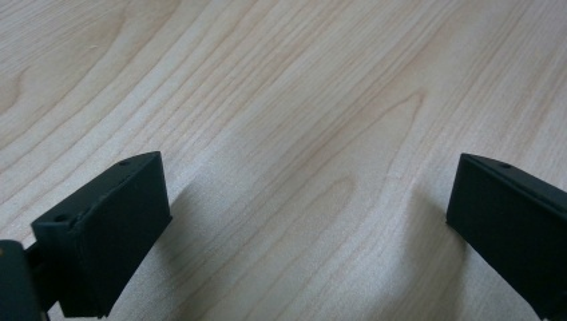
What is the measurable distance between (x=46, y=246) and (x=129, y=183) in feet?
0.064

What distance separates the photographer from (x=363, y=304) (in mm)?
85

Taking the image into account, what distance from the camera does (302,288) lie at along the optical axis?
0.285 feet

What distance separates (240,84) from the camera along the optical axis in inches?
4.63

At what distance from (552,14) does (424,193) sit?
0.382ft

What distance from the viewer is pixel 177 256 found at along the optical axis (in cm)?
9.1

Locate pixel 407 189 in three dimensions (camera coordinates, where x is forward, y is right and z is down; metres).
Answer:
(0.100, 0.043, 0.010)

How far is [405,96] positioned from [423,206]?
4.5 centimetres

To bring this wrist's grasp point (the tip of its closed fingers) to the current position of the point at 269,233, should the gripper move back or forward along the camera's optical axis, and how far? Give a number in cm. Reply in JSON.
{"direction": "back", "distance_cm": 2.0}

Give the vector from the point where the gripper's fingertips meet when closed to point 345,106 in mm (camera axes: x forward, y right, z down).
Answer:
(0, 15, -29)

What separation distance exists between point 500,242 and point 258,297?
0.065 meters

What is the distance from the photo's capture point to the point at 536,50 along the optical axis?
126mm

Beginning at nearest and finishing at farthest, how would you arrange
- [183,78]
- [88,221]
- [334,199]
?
[88,221] → [334,199] → [183,78]

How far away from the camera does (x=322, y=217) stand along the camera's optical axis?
9.6cm

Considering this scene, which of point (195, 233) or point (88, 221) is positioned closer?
point (88, 221)

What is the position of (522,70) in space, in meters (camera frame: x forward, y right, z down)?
(0.121, 0.101, -0.038)

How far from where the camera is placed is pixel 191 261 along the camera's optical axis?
0.090 meters

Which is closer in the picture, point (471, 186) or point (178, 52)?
point (471, 186)

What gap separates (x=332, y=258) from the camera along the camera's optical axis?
0.297ft

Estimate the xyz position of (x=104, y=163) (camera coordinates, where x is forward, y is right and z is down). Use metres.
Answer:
(0.104, -0.064, 0.001)

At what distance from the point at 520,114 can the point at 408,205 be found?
0.204ft

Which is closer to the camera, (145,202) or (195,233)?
(145,202)

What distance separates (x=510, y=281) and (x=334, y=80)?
0.086 metres

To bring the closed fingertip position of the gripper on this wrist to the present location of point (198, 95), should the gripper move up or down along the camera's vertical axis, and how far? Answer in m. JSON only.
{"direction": "up", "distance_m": 0.033}

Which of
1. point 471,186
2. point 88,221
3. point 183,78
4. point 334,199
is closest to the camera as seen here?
point 88,221

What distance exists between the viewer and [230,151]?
4.15 inches

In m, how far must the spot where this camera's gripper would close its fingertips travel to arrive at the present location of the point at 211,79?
0.056
